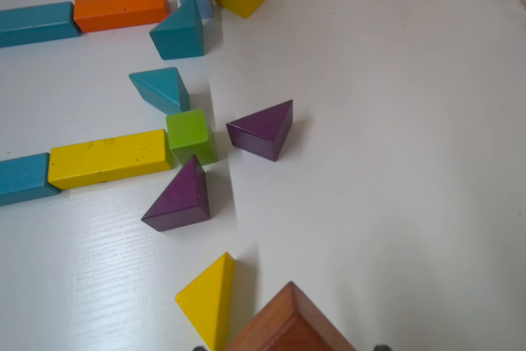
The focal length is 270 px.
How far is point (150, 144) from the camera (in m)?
0.220
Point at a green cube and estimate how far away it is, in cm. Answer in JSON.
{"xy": [188, 132], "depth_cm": 20.6}
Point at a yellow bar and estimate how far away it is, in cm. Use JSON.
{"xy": [130, 155], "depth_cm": 21.7}
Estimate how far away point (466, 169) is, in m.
0.232
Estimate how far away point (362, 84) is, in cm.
25.9
